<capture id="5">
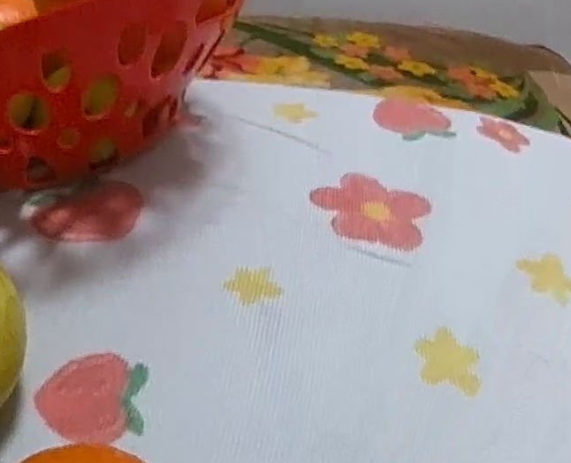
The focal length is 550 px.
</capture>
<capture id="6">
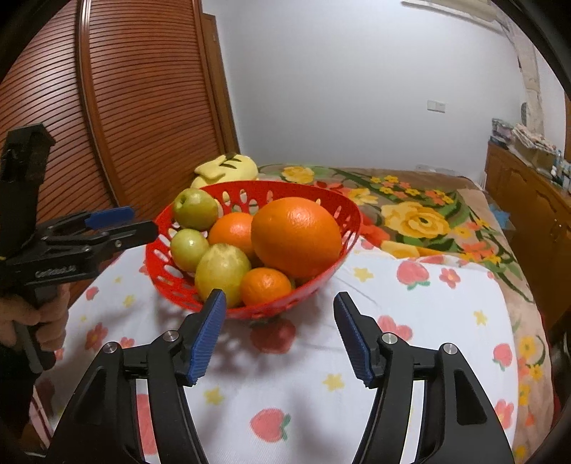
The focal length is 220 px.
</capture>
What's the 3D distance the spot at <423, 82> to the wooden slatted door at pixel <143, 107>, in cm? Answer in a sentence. The Euclidean distance from the spot at <423, 82> to the wooden slatted door at pixel <143, 107> measures 195.6cm.
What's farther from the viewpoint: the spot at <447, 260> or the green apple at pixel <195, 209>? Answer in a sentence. Of the two, the spot at <447, 260> and the green apple at pixel <195, 209>, the farther is the spot at <447, 260>.
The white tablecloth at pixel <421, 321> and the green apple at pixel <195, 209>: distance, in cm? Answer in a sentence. The direct distance between the white tablecloth at pixel <421, 321> and the green apple at pixel <195, 209> works out to 29.4cm.
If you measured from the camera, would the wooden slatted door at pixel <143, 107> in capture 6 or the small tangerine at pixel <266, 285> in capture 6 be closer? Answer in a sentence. For the wooden slatted door at pixel <143, 107> in capture 6 versus the small tangerine at pixel <266, 285> in capture 6, closer to the camera is the small tangerine.
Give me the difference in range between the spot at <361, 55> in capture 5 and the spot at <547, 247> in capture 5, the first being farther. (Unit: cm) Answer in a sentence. The distance from the camera to the spot at <361, 55> in capture 5 exceeds that to the spot at <547, 247> in capture 5 by 95.2cm.
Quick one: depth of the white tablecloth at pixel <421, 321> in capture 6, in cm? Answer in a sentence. The distance from the camera to the white tablecloth at pixel <421, 321> in capture 6 is 19.6cm.
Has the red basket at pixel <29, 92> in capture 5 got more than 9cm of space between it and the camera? yes
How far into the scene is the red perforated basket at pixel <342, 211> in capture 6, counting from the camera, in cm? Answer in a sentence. Along the camera's viewing axis, the red perforated basket at pixel <342, 211> in capture 6 is 24.6cm out.
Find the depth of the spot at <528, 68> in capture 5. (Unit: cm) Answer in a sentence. The spot at <528, 68> in capture 5 has a depth from the camera of 122.4cm.
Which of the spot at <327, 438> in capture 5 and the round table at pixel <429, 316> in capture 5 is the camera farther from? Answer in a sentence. Of the spot at <327, 438> in capture 5 and the round table at pixel <429, 316> in capture 5, the camera is farther from the round table at pixel <429, 316> in capture 5.
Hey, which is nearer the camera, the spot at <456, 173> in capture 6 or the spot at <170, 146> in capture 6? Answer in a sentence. Of the spot at <456, 173> in capture 6 and the spot at <170, 146> in capture 6, nearest the camera position is the spot at <170, 146> in capture 6.
